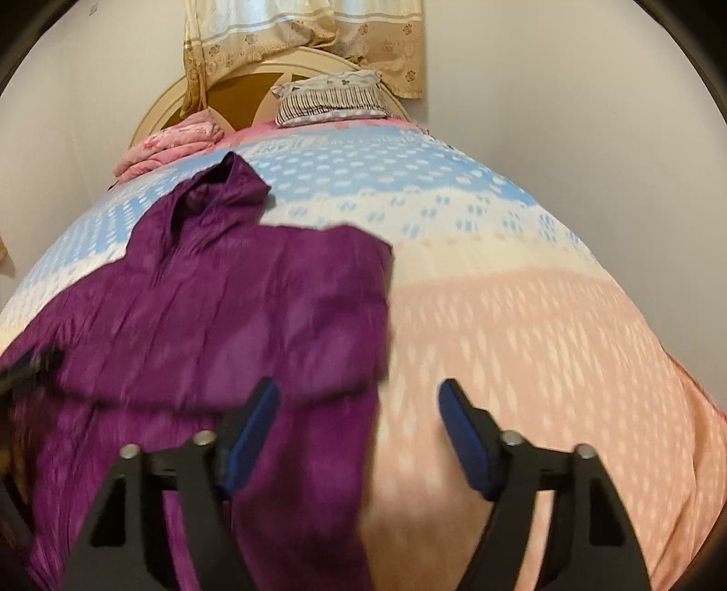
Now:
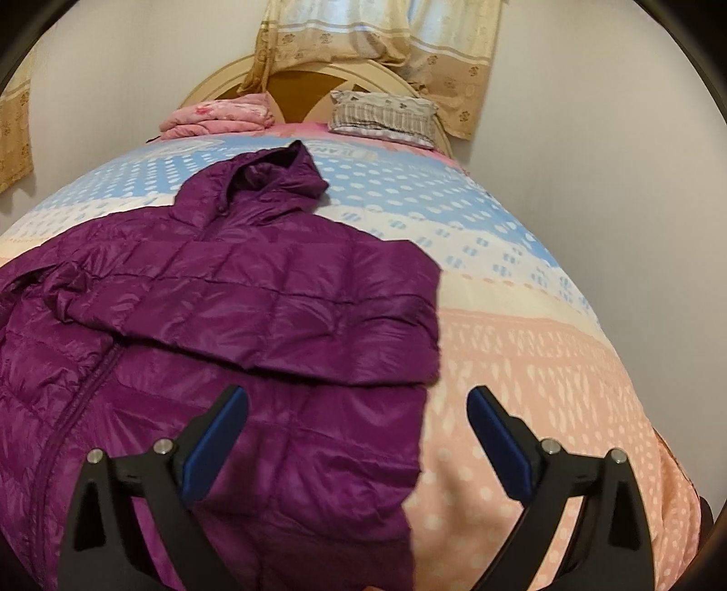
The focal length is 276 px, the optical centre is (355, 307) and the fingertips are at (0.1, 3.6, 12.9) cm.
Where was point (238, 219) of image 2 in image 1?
[183, 252]
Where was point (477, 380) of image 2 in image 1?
[443, 364]
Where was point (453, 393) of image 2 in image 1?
[413, 386]
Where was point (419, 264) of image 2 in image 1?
[357, 246]
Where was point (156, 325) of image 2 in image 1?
[119, 384]
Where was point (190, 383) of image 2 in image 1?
[151, 434]
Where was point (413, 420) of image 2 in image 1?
[366, 431]
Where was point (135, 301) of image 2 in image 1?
[101, 364]
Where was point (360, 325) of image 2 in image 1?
[299, 333]
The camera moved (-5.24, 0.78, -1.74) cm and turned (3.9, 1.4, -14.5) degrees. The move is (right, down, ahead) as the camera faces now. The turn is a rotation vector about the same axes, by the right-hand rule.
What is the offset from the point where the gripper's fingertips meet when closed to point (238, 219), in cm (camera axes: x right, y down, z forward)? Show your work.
Same point in image 1: (183, 252)
Lens distortion: too large to triangulate
Estimated depth ≈ 29.6 cm
Right of the camera ≈ -13.9 cm
Down from the camera ≈ -10.6 cm
Offset = (right, down, depth) − fingertips = (-13.9, -10.6, 29.6) − (0.1, 3.6, 12.9) = (-14.0, -14.2, 16.7) cm
Between the fingers? no
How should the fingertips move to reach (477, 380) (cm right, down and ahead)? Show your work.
Same point in image 1: (443, 364)
Lens distortion: too large to triangulate
Estimated depth ≈ 19.4 cm
Right of the camera ≈ 9.5 cm
Down from the camera ≈ 5.6 cm
Offset = (right, down, depth) − fingertips = (9.5, 5.6, 19.4) − (0.1, 3.6, 12.9) = (9.4, 2.0, 6.5) cm
Between the fingers? no
